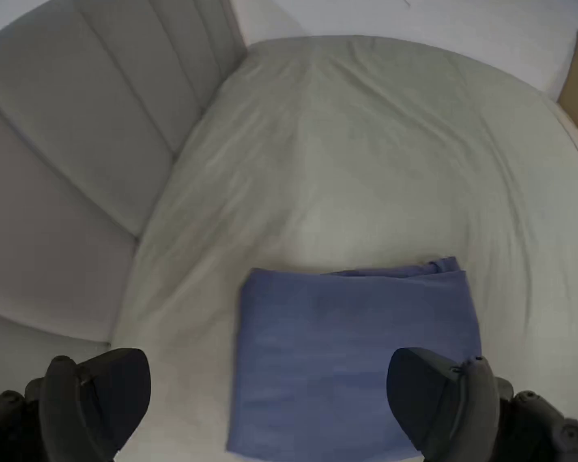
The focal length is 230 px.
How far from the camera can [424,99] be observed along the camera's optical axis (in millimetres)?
372

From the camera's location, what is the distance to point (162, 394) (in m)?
0.190

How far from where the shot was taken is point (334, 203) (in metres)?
0.275

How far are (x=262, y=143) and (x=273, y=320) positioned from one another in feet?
0.873

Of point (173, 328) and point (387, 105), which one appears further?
point (387, 105)

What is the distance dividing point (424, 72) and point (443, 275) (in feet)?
1.805

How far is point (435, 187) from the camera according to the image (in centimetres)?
26.8

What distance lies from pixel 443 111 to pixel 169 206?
1.714 ft

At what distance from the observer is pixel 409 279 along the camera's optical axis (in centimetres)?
20.5

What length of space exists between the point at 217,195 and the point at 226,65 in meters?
0.463

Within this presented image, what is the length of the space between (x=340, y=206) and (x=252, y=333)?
6.83 inches

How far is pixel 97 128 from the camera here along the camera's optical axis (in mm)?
202

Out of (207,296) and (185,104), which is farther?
(185,104)

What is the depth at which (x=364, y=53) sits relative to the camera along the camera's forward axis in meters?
0.515

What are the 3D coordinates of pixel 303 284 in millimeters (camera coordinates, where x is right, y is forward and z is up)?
(15, 225, -53)

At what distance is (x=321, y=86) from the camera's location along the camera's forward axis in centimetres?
42.0

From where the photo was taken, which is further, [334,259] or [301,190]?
[301,190]

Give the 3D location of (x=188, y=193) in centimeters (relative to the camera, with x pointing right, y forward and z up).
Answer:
(-15.0, 32.2, 5.8)

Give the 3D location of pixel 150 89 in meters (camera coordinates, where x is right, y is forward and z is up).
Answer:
(-0.213, 0.278, 0.231)

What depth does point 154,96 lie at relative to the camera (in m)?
0.292

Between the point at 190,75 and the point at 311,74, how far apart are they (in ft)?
0.877
